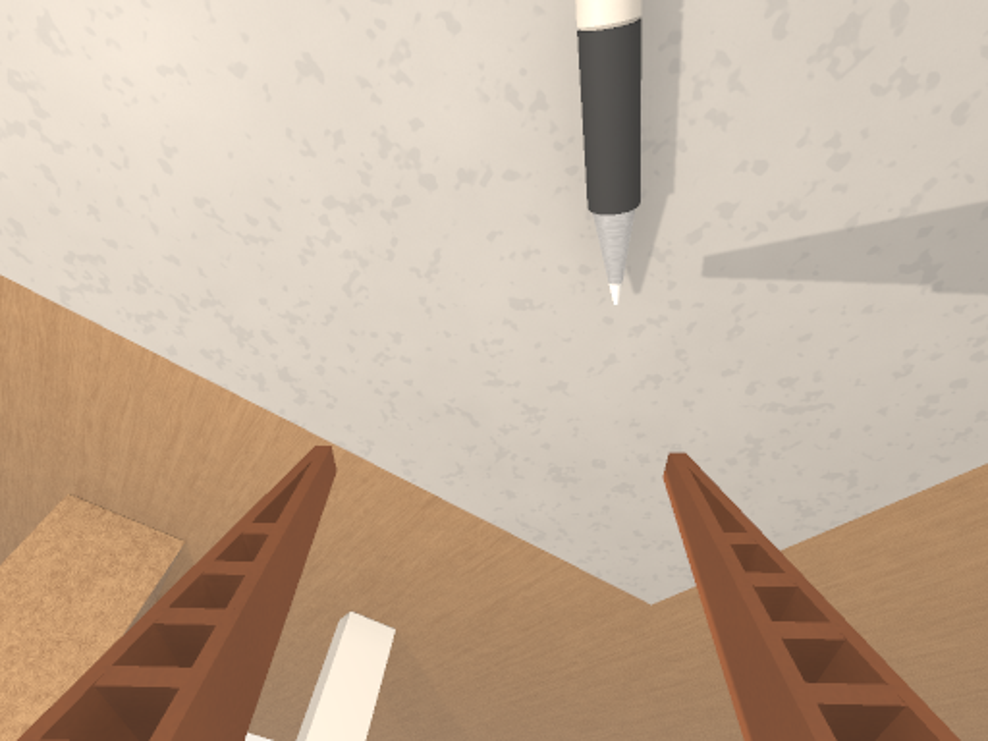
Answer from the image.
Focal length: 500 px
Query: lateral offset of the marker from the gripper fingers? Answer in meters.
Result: Right: 0.031 metres
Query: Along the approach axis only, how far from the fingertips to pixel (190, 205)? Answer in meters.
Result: 0.110 metres
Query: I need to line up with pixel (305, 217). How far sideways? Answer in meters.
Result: Left: 0.076 metres
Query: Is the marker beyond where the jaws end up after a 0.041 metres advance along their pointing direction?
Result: Yes
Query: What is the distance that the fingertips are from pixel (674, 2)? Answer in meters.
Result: 0.133 metres
